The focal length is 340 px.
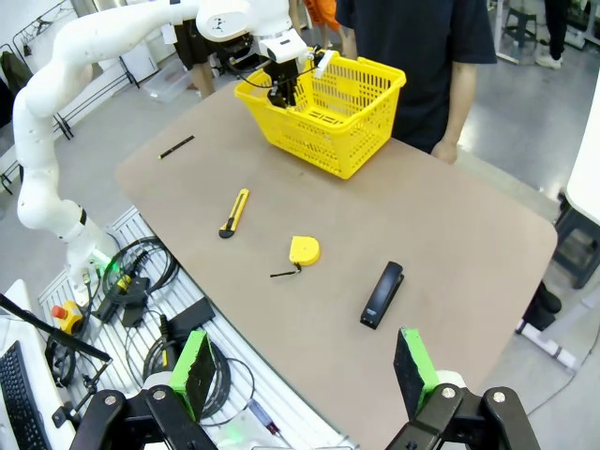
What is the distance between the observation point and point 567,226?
1248mm

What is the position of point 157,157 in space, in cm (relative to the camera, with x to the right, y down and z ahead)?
(-45.8, -23.8, 100.9)

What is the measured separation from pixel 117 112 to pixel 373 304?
386.9 centimetres

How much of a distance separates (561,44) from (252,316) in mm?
3612

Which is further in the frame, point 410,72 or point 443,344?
point 410,72

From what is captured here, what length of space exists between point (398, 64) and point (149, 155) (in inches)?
32.49

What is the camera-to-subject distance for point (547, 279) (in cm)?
139.7

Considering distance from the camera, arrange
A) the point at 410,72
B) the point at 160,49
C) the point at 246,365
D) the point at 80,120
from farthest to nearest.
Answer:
1. the point at 160,49
2. the point at 80,120
3. the point at 410,72
4. the point at 246,365

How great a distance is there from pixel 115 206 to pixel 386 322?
2391 mm

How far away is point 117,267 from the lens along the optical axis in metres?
0.94

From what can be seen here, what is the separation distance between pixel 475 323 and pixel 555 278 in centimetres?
131.6

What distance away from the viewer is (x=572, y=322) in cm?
95.0

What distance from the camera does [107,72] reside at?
3581mm

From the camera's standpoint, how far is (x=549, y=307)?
1246 mm

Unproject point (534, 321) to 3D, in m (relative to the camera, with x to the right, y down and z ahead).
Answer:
(1.077, 0.410, 1.263)

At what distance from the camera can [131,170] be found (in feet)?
3.30

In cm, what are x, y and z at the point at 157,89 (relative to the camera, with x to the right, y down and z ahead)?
(-155.2, -155.2, 325.5)

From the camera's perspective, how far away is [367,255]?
66.2 centimetres

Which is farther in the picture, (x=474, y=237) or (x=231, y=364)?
(x=231, y=364)

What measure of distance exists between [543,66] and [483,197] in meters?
3.20

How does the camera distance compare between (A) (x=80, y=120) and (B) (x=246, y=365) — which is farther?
(A) (x=80, y=120)

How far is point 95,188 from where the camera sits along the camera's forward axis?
2563 millimetres

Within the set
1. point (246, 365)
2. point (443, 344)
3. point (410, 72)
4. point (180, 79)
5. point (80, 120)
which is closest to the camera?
point (443, 344)
